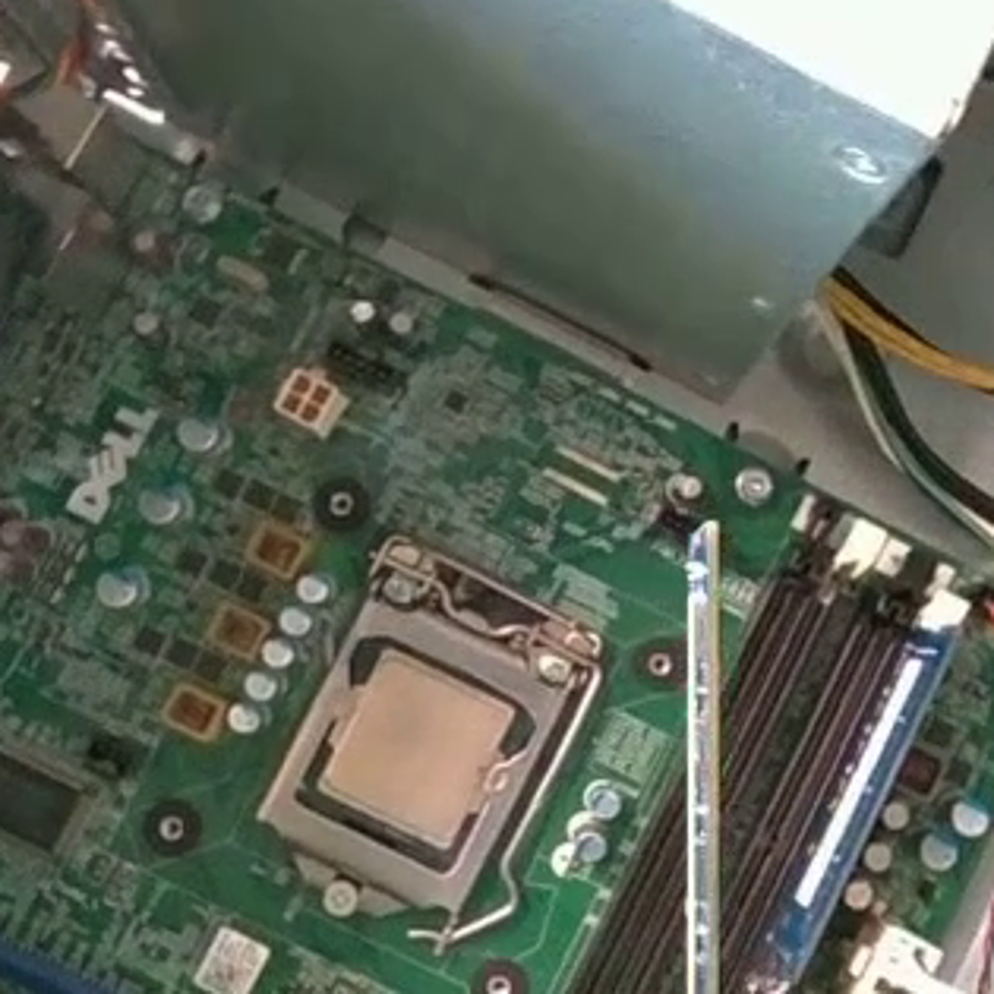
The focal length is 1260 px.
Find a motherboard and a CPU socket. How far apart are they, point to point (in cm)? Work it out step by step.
Motherboard: pixel (200, 850), depth ≈ 25.8 cm
CPU socket: pixel (430, 743), depth ≈ 25.7 cm
Difference across the image ≈ 5.3 cm
Depth difference = 25.8 − 25.7 = 0.1 cm
Total distance = √(difference across the image² + depth difference²) = √(5.3² + 0.1²) = 5.3 cm
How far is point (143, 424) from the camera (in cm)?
26.2
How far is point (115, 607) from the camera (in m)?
0.258
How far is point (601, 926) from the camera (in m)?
0.259
